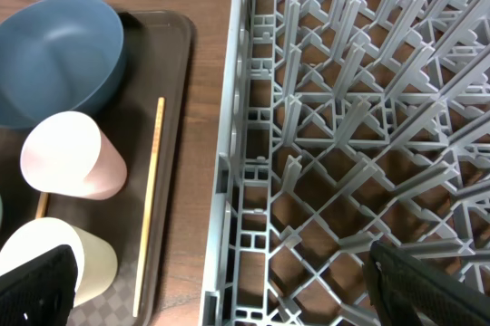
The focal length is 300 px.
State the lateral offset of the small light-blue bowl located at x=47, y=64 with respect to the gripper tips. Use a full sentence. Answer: Measured left/right from the fingertips, the small light-blue bowl located at x=47, y=64 sits 23.4 cm left.
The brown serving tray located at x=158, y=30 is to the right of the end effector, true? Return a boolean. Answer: false
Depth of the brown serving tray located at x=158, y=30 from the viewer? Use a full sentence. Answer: The camera sees the brown serving tray located at x=158, y=30 at a depth of 40.4 cm.
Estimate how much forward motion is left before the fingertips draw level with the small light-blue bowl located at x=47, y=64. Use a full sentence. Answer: Only counting the approach direction, the small light-blue bowl located at x=47, y=64 is forward of the fingertip plane by 35.0 cm.
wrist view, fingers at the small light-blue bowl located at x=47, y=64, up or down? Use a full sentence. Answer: To point straight at the small light-blue bowl located at x=47, y=64, the robot's hand shifts in its camera picture up.
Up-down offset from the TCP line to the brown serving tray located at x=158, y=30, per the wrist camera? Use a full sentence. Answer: The up/down offset of the brown serving tray located at x=158, y=30 from the tool axis, in the end effector's frame, is 6.8 cm up.
